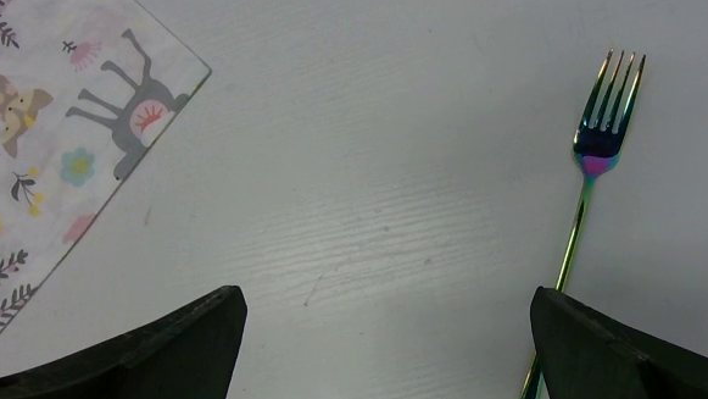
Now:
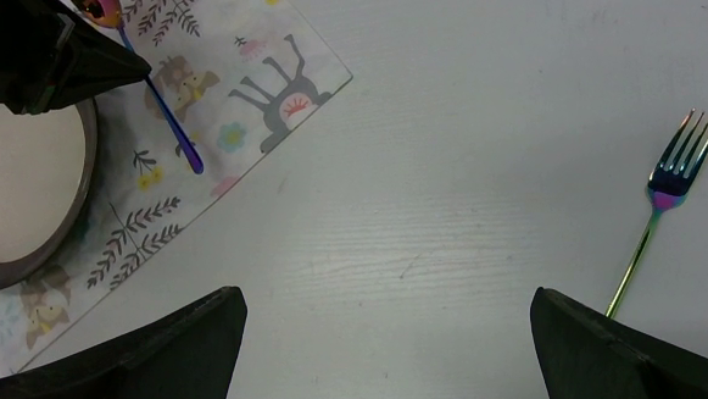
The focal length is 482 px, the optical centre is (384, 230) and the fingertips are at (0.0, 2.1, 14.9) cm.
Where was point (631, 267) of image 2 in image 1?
[569, 248]
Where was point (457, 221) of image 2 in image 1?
[360, 226]
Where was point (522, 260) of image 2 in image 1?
[443, 261]
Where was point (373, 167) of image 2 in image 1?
[252, 177]
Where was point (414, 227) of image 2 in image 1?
[312, 242]
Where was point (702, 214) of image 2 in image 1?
[640, 173]
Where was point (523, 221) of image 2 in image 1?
[437, 214]
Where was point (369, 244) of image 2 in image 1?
[262, 271]
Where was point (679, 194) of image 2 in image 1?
[611, 154]
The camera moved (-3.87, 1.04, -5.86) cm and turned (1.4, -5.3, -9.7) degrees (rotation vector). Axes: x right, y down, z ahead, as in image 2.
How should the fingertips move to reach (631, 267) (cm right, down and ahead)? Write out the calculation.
Match in image 1: (569, 248)
Lens distortion: small
Corrected for the turn = (569, 248) rotated by (-1.4, 5.3, 9.7) degrees = (615, 297)
Parallax in y = 297 - 267 = 30 px
Pixels from centre = 297 - 230 = 67 px
Depth = (focal length * move down - pixels from centre * move ahead) / parallax = (482 * 1.04 - 67 * (-5.86)) / 30 = (501.28 - (-392.62)) / 30 = 893.9 / 30 = 29.8 cm
Right of the camera = (x - centre x) * depth / focal length = (631 - 384) * 29.8 / 482 = 15.3 cm
Down from the camera = (y - centre y) * depth / focal length = (267 - 230) * 29.8 / 482 = 2.3 cm
Offset = (right, down, depth) - fingertips = (15.3, 2.3, 29.8) - (0.0, 2.1, 14.9) = (15.3, 0.2, 14.9) cm
Between the fingers? no
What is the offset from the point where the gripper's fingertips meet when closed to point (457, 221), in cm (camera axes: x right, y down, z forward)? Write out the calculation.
Match in image 1: (360, 226)
Lens distortion: small
Corrected for the turn = (360, 226) rotated by (-1.4, 5.3, 9.7) degrees = (404, 238)
Parallax in x = 404 - 457 = -53 px
Pixels from centre = 404 - 384 = 20 px
Depth = (focal length * move right - pixels from centre * move ahead) / parallax = (482 * (-3.87) - 20 * (-5.86)) / (-53) = (-1865.34 - (-117.2)) / (-53) = -1748.14 / (-53) = 33.0 cm
Right of the camera = (x - centre x) * depth / focal length = (457 - 384) * 33.0 / 482 = 5.0 cm
Down from the camera = (y - centre y) * depth / focal length = (221 - 230) * 33.0 / 482 = -0.6 cm
Offset = (right, down, depth) - fingertips = (5.0, -0.6, 33.0) - (0.0, 2.1, 14.9) = (5.0, -2.7, 18.1) cm
Between the fingers? no
